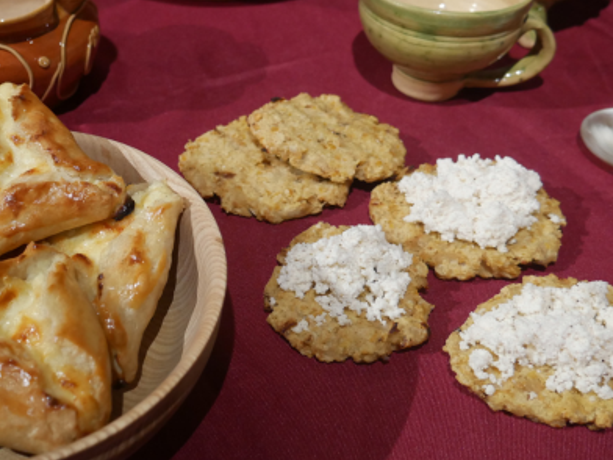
the cup handle at x=523, y=64_width:
2.6 centimetres.
which nearer the cup handle at x=523, y=64 vs the cookie with powdered sugar at x=562, y=352:
The cookie with powdered sugar.
the oat cookie at x=535, y=377 observed depth:
32.6 centimetres.
length (the cup handle at x=523, y=64):
5.3 centimetres.
